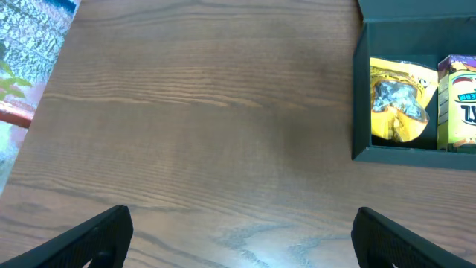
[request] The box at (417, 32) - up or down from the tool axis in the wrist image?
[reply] Up
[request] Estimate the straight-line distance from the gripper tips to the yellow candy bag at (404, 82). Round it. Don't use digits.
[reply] Thirty-three centimetres
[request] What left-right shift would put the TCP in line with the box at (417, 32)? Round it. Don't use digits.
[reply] Right by twenty-five centimetres
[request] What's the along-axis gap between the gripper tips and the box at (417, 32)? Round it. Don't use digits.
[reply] Twenty-nine centimetres
